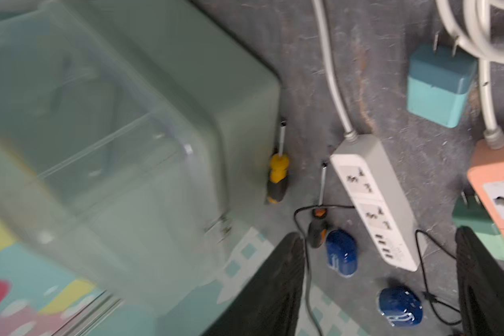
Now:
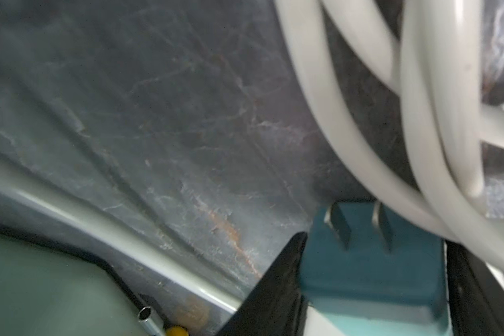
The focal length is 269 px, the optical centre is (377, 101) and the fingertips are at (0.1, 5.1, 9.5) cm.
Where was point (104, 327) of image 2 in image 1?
[262, 119]
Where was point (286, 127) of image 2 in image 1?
out of view
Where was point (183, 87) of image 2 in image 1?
out of view
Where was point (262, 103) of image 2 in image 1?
out of view
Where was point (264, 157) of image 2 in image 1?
[400, 13]
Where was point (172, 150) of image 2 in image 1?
[361, 3]
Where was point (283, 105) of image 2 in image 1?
out of view
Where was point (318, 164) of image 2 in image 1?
[422, 20]
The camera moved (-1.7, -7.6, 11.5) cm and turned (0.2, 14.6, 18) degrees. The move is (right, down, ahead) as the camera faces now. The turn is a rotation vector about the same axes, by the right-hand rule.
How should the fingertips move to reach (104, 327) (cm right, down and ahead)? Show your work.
Match in image 1: (262, 119)
Lens distortion: small, but non-square pixels can throw off triangulation
Depth by eye: about 18.4 cm
Right of the camera: about -18.6 cm
Down from the camera: about 14.4 cm
Offset = (right, down, depth) - fingertips = (-18.6, 14.4, 18.4) - (0.1, 5.1, 9.5) = (-18.7, 9.3, 8.9) cm
Is that point where the fingertips would close? no
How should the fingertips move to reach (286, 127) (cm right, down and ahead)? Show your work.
Match in image 1: out of view, so can't triangulate
Depth by eye: about 8.2 cm
Right of the camera = (x - centre x) * depth / focal length = (286 - 377) * 8.2 / 269 = -2.8 cm
Down from the camera = (y - centre y) * depth / focal length = (127 - 101) * 8.2 / 269 = 0.8 cm
Offset = (right, down, depth) - fingertips = (-2.8, 0.8, 8.2) - (0.1, 5.1, 9.5) = (-2.9, -4.3, -1.3) cm
Is that point where the fingertips would close? no
